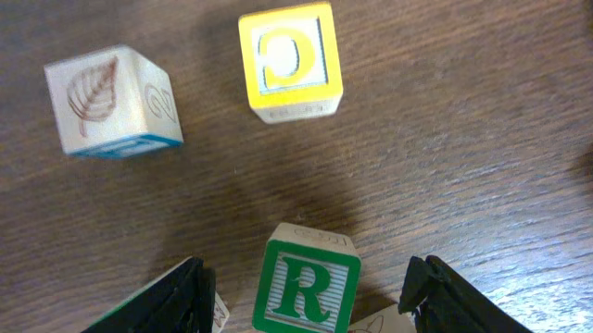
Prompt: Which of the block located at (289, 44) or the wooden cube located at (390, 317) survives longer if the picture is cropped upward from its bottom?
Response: the block

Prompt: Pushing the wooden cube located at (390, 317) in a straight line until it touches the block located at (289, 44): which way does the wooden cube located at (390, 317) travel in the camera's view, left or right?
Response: left

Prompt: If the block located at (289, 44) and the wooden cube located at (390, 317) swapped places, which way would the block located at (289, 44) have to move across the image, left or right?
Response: right

